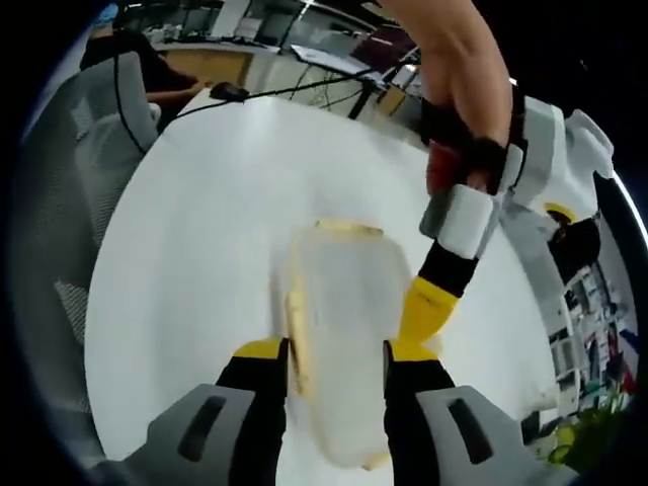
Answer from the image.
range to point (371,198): 35 centimetres.
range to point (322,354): 17 centimetres.
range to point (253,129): 33 centimetres.
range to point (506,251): 60 centimetres.
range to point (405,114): 419 centimetres.
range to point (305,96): 86 centimetres.
